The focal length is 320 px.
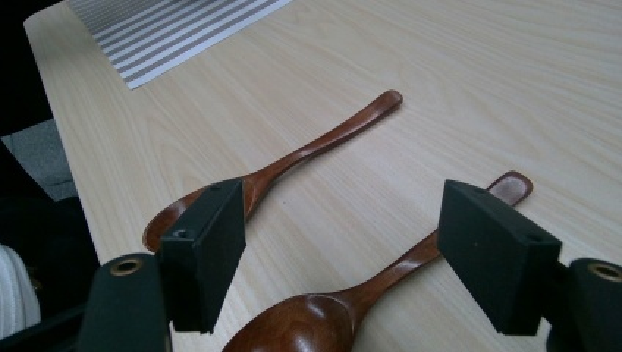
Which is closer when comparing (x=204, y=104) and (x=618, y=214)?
(x=618, y=214)

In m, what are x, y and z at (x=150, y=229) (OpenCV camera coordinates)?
(-0.089, 0.030, 0.177)

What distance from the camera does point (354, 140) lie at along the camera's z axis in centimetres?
21.1

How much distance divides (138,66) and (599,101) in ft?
1.229

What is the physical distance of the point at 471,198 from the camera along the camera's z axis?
8.5 centimetres

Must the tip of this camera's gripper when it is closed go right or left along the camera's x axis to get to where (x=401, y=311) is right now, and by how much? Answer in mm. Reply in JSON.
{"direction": "right", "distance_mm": 33}

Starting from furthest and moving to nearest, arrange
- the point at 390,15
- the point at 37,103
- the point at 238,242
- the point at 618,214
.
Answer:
the point at 37,103
the point at 390,15
the point at 618,214
the point at 238,242

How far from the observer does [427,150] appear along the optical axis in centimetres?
19.6

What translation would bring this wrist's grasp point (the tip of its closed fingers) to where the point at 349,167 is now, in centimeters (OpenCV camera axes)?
(1.6, -1.1, 8.7)

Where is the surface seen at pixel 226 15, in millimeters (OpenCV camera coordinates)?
(-91, -175, 346)

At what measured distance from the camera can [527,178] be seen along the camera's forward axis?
0.166 meters

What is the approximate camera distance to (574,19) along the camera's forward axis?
0.801ft

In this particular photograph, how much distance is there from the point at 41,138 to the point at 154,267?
5.543 ft

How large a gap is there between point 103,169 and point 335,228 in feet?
0.597

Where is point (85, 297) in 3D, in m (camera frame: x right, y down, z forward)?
(-0.189, 0.102, 0.266)

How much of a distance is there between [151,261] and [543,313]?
85 millimetres

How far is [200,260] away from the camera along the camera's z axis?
0.224 ft

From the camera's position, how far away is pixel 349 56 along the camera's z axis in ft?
0.872

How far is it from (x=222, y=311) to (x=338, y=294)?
0.199 ft

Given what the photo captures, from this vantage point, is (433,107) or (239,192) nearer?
(239,192)

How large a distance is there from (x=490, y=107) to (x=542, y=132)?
3.3cm

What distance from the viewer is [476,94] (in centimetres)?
21.7

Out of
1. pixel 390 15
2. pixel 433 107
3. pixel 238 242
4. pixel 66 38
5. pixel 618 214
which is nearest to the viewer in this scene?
pixel 238 242

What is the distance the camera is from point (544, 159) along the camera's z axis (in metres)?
0.179

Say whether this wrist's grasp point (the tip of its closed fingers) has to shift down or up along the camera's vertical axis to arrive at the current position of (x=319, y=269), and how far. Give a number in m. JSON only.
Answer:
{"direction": "down", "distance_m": 0.042}

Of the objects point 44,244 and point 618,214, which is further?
point 44,244

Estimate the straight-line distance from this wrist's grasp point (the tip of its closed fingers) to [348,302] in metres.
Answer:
0.058
